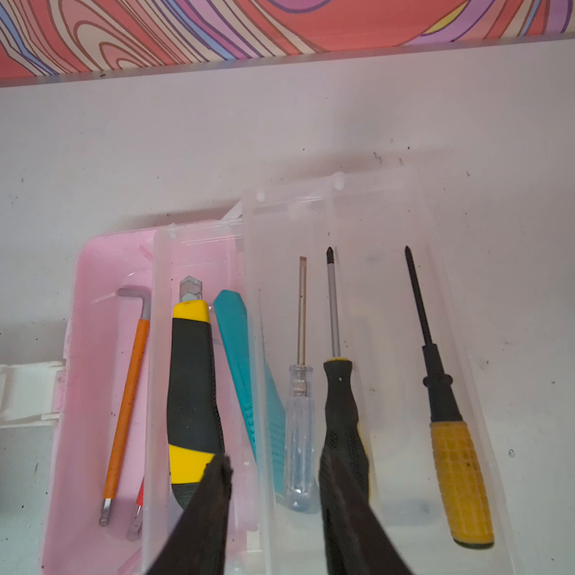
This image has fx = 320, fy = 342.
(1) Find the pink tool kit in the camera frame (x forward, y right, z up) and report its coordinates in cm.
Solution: (32.3, -17.7, 0.7)
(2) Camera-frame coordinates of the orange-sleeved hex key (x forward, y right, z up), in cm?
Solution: (32.1, -14.2, -11.3)
